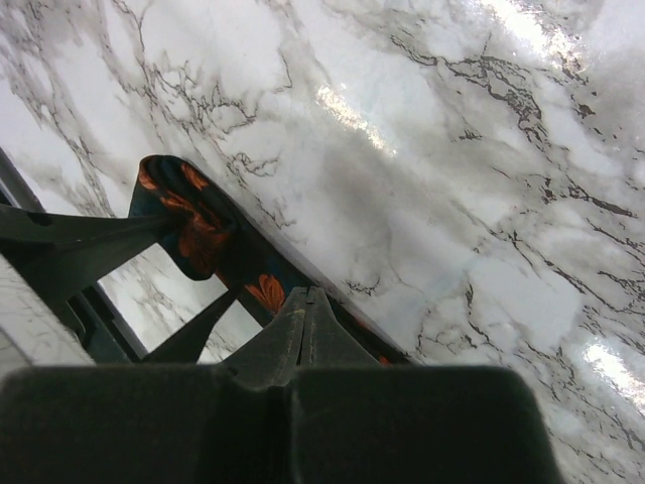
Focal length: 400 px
What's the camera depth reading for pixel <475, 199> (meters)? Return JSON. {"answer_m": 0.151}
What's the camera depth reading for pixel <272, 146> (meters)? Return JSON. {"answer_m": 0.196}
What's the camera depth reading for pixel <603, 467> (meters)? Return JSON. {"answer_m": 0.153}
What's the camera depth reading for pixel <498, 311> (meters)? Return JSON. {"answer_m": 0.158}
What's the camera depth reading for pixel <116, 252> (meters)? Return JSON. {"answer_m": 0.182}
What's the camera depth reading for pixel <605, 262> (meters)? Return JSON. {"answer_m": 0.134}
Tell me how far it is between pixel <116, 252> and pixel <475, 199>. Give it in meters. Return JSON. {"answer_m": 0.158}
